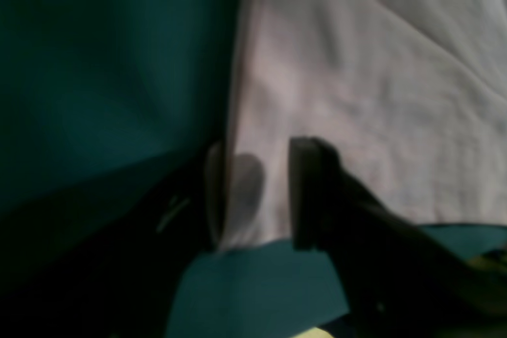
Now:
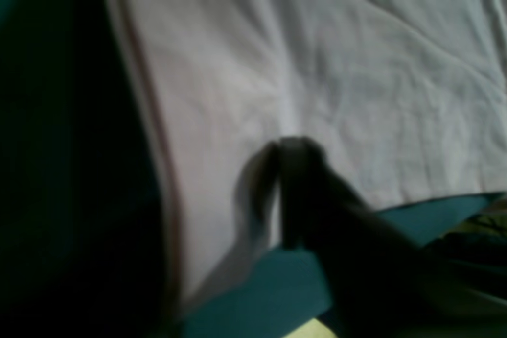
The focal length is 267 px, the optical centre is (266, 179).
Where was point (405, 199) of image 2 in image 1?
[439, 218]
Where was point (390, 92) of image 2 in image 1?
[436, 121]
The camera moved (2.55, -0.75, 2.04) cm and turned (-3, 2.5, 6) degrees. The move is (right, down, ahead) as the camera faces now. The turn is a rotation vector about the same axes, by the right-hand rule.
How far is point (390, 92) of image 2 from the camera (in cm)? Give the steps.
Same point in image 1: (436, 121)
Lens distortion: small
Corrected for the turn = (436, 121) rotated by (3, -2.5, -6) degrees = (415, 91)
Parallax in x = 415 − 390 = 25 px
Pixels from centre = 415 − 266 = 149 px
Depth = (focal length × move right − pixels from centre × move ahead) ÷ parallax = (267 × 2.55 − 149 × 2.04) ÷ 25 = (680.85 − 303.96) ÷ 25 = 376.89 ÷ 25 = 15.1 cm
